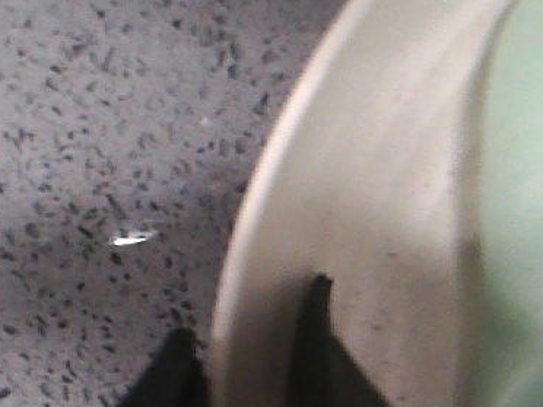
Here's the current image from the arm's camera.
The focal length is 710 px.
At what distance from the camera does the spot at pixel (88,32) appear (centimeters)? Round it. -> Around 14 cm.
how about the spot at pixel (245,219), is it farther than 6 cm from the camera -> Yes.
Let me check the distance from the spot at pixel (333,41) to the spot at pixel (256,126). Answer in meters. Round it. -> 0.03 m or so.
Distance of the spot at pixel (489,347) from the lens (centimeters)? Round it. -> About 14 cm.
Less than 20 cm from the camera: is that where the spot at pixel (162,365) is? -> Yes.
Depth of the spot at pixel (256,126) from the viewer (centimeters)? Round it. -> It's 13 cm away.
